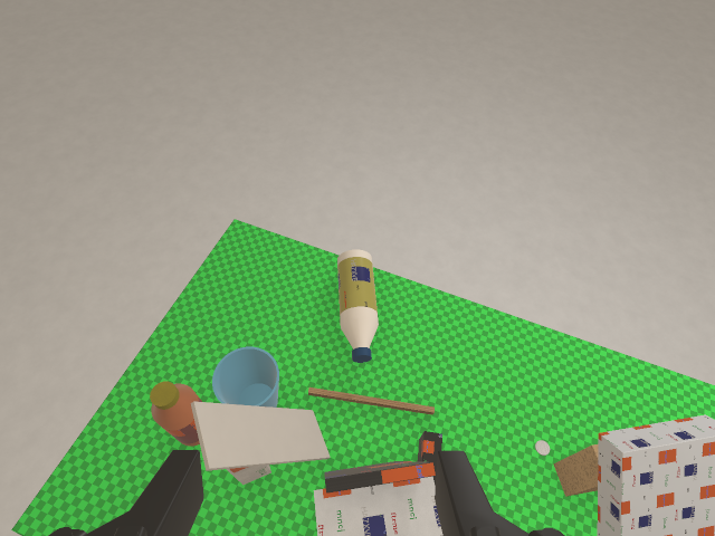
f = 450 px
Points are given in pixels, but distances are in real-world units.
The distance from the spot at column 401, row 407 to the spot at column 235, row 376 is 24.6cm.
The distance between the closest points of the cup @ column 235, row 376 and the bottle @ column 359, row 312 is 11.7cm.
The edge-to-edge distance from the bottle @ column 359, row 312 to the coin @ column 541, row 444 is 26.7cm.
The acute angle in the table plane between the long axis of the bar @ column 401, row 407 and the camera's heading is 85°.
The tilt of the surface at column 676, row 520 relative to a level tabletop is 44°.
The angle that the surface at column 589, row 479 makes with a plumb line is 0°.
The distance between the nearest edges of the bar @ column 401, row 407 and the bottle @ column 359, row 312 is 4.8cm.
